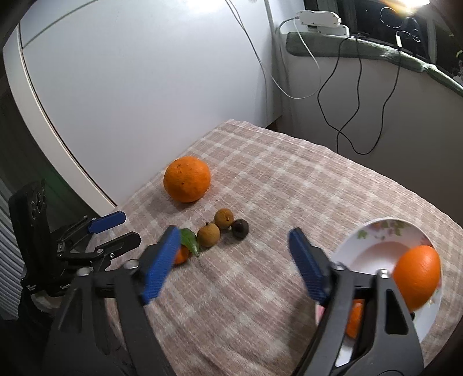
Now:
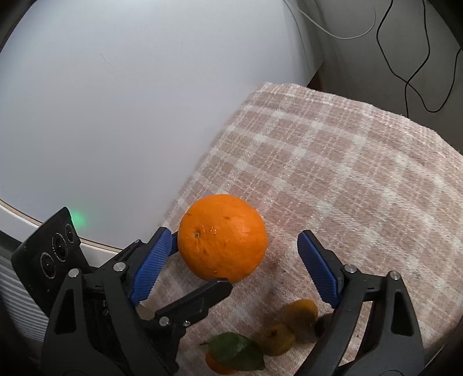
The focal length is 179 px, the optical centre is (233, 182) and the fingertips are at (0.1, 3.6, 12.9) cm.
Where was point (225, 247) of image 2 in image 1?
[190, 170]
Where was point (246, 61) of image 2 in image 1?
[223, 103]
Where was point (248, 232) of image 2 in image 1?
[202, 168]
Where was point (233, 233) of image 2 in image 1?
[195, 166]
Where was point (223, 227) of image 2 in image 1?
[191, 163]
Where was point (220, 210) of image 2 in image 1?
[192, 158]
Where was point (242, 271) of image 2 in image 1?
[195, 186]
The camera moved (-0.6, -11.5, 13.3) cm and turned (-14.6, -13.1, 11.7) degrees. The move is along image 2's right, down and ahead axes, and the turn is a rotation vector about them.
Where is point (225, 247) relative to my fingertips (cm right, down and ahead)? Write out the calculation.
Match in image 1: (190, 170)
Lens distortion: small
Corrected for the turn = (190, 170) rotated by (14.6, 13.1, -11.7) degrees = (224, 129)
Parallax in y = 129 - 247 = -118 px
Pixels from centre = 129 - 182 = -53 px
Depth = (focal length · move down - pixels from centre · move ahead) / parallax = (179 · (-11.5) - (-53) · 13.3) / (-118) = (-2058.5 - (-704.9)) / (-118) = -1353.6 / (-118) = 11.5 cm
Right of the camera ≈ -0.5 cm
Down from the camera ≈ 4.4 cm
From the fingertips = (right, down, depth) - fingertips = (-0.5, 4.4, 11.5) - (0.1, 3.6, 12.9) = (-0.6, 0.8, -1.4) cm
Is that point where the fingertips would close? yes
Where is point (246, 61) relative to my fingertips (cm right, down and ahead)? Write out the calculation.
Match in image 1: (223, 103)
Lens distortion: too large to triangulate
Depth ≈ 22.8 cm
Right of the camera ≈ 2.1 cm
Down from the camera ≈ -18.7 cm
From the fingertips = (right, down, depth) - fingertips = (2.1, -18.7, 22.8) - (0.1, 3.6, 12.9) = (2.0, -22.3, 9.9) cm
Is that point where the fingertips would close? no
